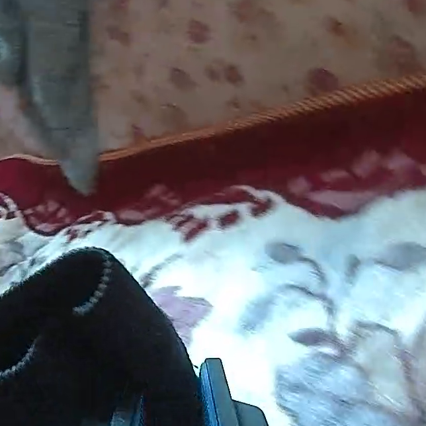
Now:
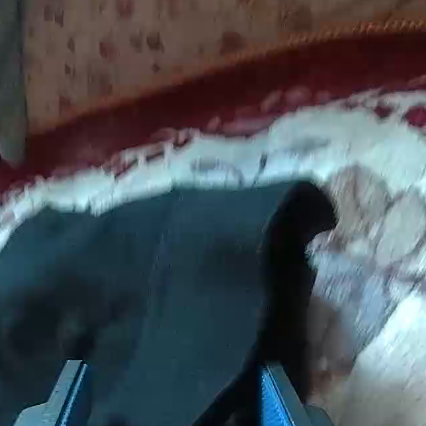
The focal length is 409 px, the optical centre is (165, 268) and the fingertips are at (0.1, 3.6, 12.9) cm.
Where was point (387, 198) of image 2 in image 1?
out of view
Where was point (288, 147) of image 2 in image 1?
[383, 241]
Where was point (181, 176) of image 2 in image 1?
[256, 258]
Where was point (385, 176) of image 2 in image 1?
out of view
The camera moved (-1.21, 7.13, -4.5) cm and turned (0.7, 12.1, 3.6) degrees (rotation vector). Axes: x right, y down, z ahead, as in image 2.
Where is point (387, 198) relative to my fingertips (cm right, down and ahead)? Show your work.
In image 1: out of view, so can't triangulate
Depth ≈ 19.9 cm
Right of the camera ≈ 12.3 cm
Down from the camera ≈ -3.8 cm
Offset = (right, down, depth) − fingertips = (12.3, -3.8, 19.9) − (0.1, 3.6, 12.9) = (12.2, -7.4, 7.0) cm
Between the fingers? no
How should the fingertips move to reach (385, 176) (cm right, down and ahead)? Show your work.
In image 1: out of view, so can't triangulate
Depth ≈ 20.8 cm
Right of the camera ≈ 12.8 cm
Down from the camera ≈ -5.3 cm
Offset = (right, down, depth) − fingertips = (12.8, -5.3, 20.8) − (0.1, 3.6, 12.9) = (12.7, -8.9, 7.9) cm
Between the fingers? no
